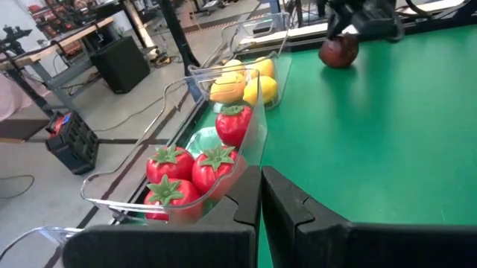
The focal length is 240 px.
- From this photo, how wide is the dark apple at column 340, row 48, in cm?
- 7.3 cm.
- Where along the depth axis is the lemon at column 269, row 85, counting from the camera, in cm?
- 45.4 cm.
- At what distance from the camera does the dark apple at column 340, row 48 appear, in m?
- 0.476 m.
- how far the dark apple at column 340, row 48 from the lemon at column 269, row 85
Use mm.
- 165 mm.
